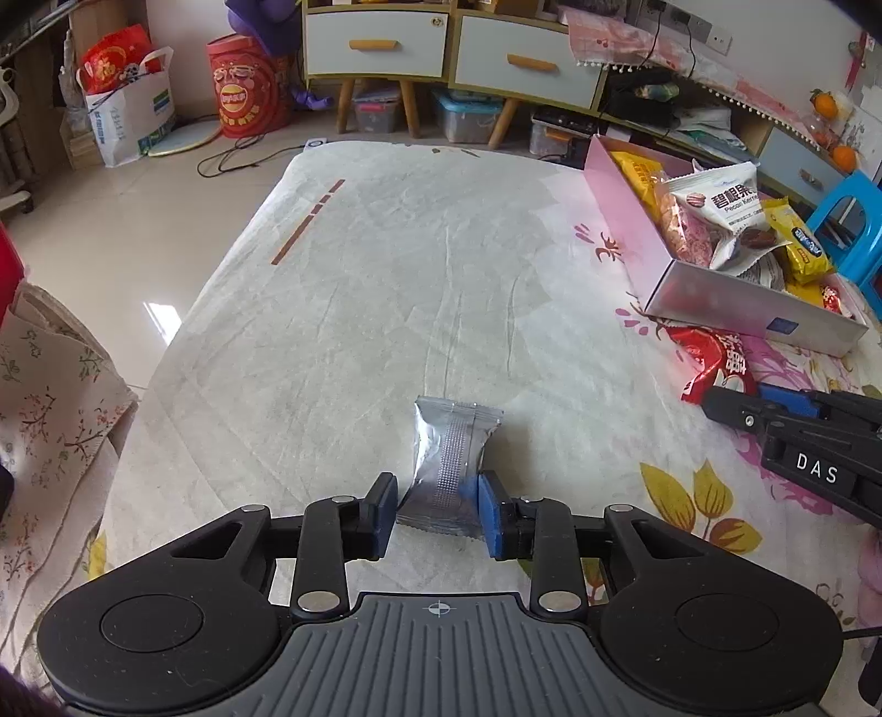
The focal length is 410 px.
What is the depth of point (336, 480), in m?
0.166
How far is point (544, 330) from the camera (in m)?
0.223
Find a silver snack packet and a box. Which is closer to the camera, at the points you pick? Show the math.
Silver snack packet: pixel (455, 447), depth ≈ 14.9 cm
Box: pixel (717, 304), depth ≈ 21.9 cm
Depths: 14.9 < 21.9
Answer: silver snack packet
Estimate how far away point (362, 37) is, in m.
0.732
